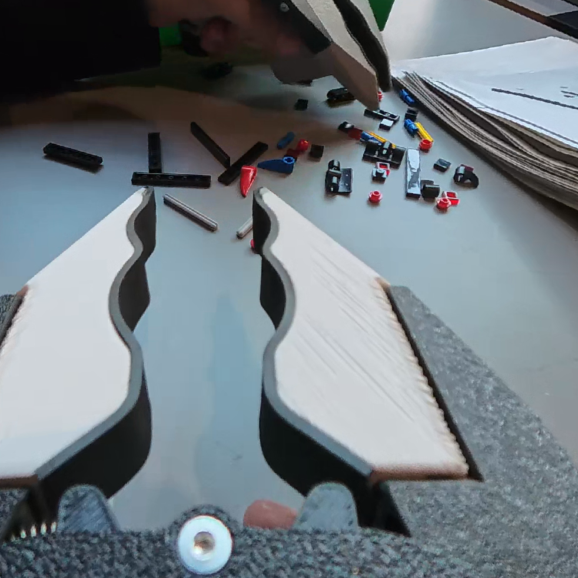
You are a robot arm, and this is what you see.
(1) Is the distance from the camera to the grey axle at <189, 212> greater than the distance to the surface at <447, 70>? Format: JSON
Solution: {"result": false}
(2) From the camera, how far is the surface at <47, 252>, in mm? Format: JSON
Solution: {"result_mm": 230}
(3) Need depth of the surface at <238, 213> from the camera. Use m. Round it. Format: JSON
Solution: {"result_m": 0.27}
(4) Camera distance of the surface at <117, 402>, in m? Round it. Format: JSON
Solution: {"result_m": 0.07}
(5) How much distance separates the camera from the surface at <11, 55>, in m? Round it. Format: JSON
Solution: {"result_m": 0.28}
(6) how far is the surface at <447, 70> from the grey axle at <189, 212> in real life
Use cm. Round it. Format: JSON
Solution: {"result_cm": 27}
